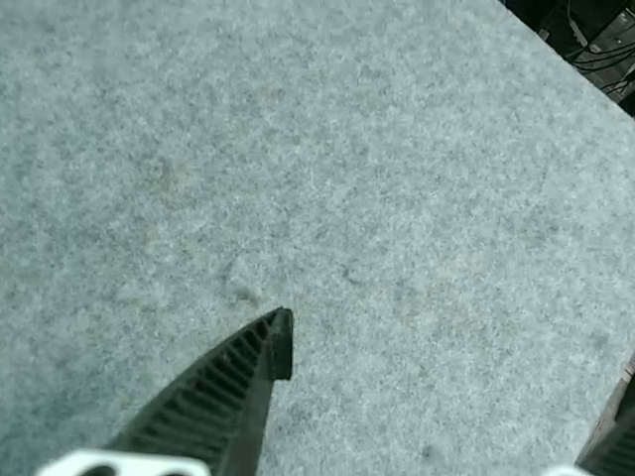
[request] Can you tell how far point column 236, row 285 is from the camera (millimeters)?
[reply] 205
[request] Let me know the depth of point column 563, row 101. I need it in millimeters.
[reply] 301
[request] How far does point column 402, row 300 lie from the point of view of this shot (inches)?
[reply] 8.7
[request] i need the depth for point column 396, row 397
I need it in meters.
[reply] 0.204
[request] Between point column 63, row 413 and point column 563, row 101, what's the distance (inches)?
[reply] 13.0
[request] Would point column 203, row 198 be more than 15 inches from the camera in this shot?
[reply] no
